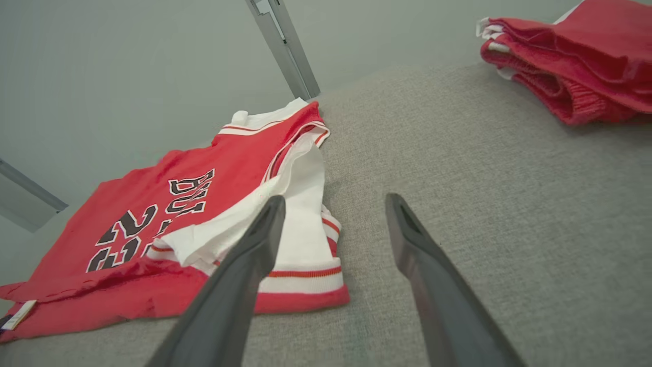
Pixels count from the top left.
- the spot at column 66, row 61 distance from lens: 59.5 centimetres.
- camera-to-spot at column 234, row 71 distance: 64.4 centimetres.
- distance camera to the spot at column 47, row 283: 26.5 centimetres.
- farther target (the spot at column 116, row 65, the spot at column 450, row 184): The spot at column 116, row 65.
